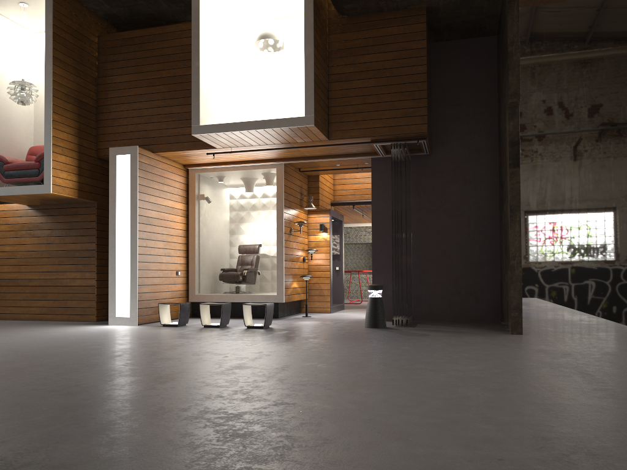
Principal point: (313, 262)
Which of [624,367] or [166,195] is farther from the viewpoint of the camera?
[166,195]

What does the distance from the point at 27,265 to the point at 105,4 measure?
5081mm

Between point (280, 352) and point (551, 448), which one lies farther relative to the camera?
point (280, 352)

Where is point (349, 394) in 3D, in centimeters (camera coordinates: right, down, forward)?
(25, 93, 381)

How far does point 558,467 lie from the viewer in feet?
7.69

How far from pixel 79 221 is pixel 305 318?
4.65 m

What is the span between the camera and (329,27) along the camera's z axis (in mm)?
8964

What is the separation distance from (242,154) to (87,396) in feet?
22.4

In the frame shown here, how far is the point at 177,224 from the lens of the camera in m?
10.6

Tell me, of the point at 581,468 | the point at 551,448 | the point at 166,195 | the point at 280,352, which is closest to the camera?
the point at 581,468

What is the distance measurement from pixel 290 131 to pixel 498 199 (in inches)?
153

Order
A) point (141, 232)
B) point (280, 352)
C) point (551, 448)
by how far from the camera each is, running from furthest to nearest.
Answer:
point (141, 232)
point (280, 352)
point (551, 448)

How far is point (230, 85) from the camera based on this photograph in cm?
968

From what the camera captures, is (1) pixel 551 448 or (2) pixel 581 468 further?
(1) pixel 551 448

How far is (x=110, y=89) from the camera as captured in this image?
10.0 meters

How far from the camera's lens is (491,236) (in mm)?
9556

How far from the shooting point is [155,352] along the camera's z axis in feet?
19.5

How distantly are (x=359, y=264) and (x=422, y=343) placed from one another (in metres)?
14.1

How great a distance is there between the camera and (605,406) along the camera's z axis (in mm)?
3419

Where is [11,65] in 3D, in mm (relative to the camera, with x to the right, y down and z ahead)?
(-5576, -3643, 10028)

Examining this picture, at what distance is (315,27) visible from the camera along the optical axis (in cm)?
821

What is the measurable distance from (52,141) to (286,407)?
297 inches

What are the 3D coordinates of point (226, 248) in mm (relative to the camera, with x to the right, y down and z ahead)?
(-1985, -317, 12337)
